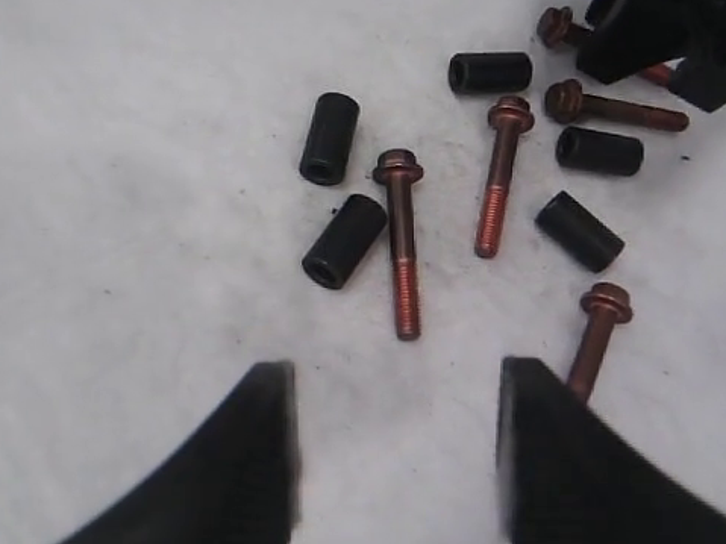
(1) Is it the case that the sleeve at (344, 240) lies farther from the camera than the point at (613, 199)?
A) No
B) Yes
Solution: A
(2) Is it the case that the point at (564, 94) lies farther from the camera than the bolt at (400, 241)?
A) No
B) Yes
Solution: B
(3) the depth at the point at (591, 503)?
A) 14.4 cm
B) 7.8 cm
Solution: B
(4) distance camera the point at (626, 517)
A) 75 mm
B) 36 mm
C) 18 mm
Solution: A
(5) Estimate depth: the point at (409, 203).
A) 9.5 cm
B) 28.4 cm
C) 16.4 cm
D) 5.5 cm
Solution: B
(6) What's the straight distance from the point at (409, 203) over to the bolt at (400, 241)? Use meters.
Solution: 0.017 m
